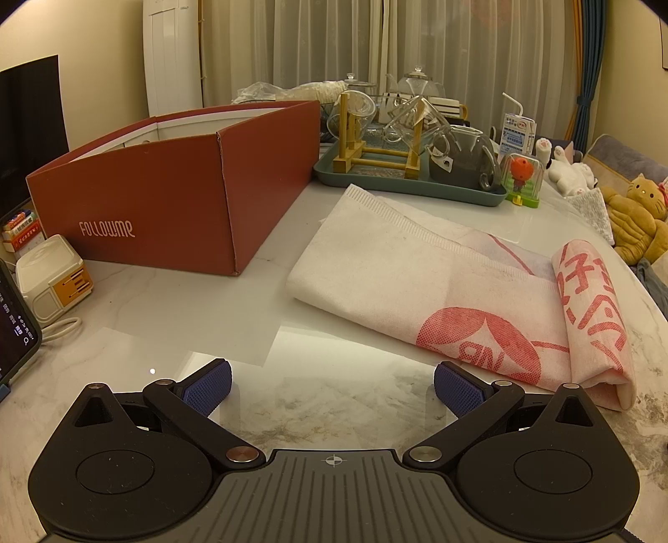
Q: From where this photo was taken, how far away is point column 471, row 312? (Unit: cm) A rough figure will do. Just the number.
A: 18
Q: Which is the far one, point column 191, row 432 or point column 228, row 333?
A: point column 228, row 333
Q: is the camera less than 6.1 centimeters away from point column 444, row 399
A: no
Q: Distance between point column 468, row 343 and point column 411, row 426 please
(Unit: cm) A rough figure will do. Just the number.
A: 6
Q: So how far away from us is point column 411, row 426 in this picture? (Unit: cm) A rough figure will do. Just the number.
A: 13
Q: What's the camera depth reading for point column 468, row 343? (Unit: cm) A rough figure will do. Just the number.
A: 16
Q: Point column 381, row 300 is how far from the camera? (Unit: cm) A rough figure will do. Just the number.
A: 19
